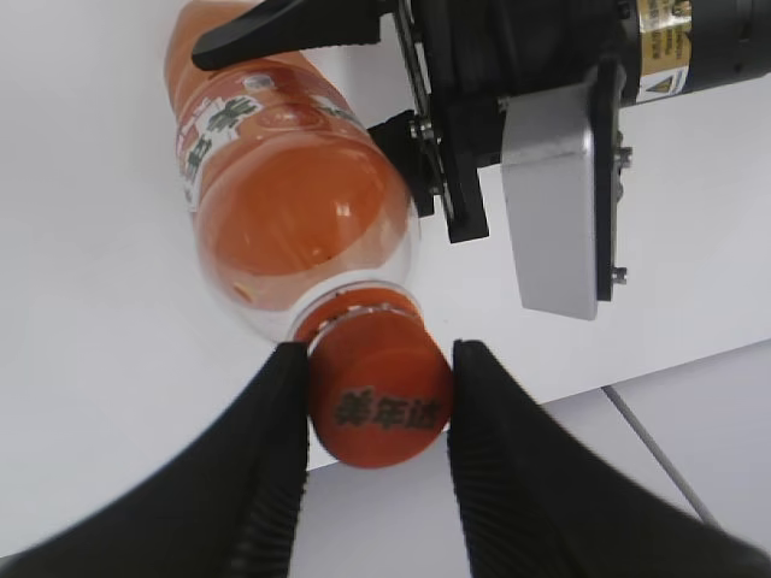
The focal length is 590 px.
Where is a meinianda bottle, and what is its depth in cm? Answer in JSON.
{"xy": [290, 205], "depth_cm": 13.9}
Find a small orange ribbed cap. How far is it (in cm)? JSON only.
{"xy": [380, 387], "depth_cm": 11.0}
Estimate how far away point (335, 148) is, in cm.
15.1
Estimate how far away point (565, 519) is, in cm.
6.5
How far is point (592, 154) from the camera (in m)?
0.14
